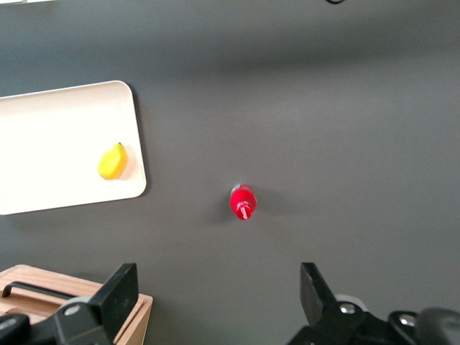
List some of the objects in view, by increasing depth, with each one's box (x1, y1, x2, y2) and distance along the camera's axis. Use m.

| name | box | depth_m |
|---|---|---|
| wooden box | [0, 264, 153, 345] | 0.530 |
| red bottle | [229, 184, 257, 220] | 0.539 |
| yellow pear | [98, 142, 128, 180] | 0.598 |
| white tray | [0, 80, 146, 215] | 0.638 |

